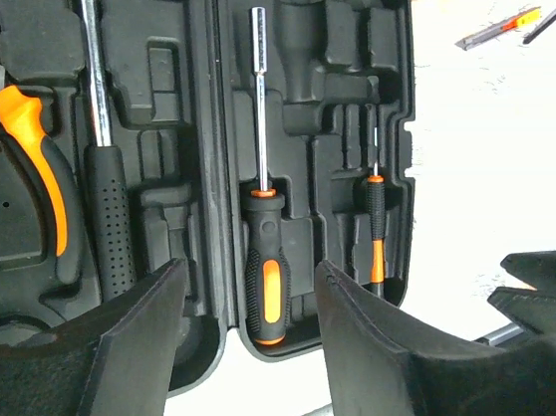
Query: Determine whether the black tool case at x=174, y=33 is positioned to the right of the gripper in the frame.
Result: No.
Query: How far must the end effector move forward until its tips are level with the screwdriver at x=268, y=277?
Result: 4.1 centimeters.
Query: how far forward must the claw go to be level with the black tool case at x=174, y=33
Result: 11.4 centimeters.
